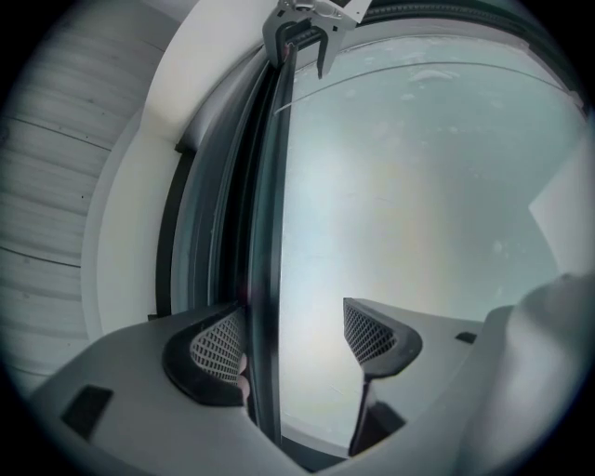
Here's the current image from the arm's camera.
> The surface at 367,330 — depth? Report lengths in centimeters.
6.4 cm
> Is distance camera to the surface at 172,185 smaller than 27 cm? (yes/no)
no
> how far is it the surface at 368,355 to the surface at 174,177
Report lengths in centimeters.
93.1 cm
> Depth estimate for the surface at 368,355, please. Report lengths in centimeters.
6.1 cm
> More than 10 cm between the camera and the surface at 292,190? (yes/no)
yes
> Please tell me the depth of the surface at 174,177 as seen from the camera. Report lengths in centimeters.
56.1 cm
> Check the photo: how much farther is the surface at 171,220 than the surface at 296,106? Report lengths in centimeters.
32.0 cm
> Estimate how far the surface at 172,185 lies from the surface at 367,330 in the physical scene. Report lengths in centimeters.
89.6 cm
